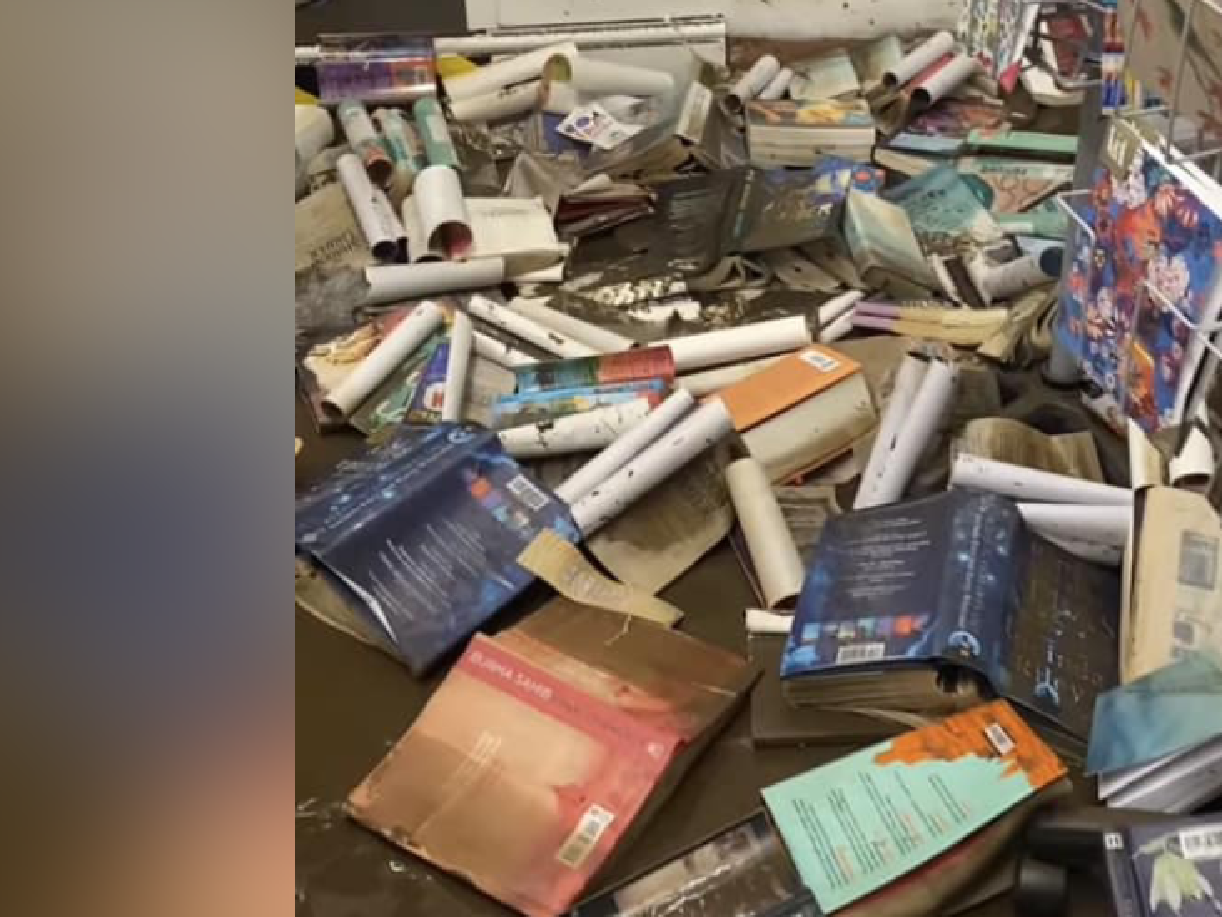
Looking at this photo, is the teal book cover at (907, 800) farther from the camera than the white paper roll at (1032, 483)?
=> no
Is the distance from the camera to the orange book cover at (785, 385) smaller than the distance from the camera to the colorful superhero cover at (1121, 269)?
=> no
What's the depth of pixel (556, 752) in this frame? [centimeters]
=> about 161.5 cm
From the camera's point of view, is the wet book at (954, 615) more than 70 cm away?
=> yes
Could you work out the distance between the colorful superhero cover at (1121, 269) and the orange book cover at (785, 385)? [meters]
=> about 0.490 m
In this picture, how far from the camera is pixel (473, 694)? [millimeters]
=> about 1665 mm
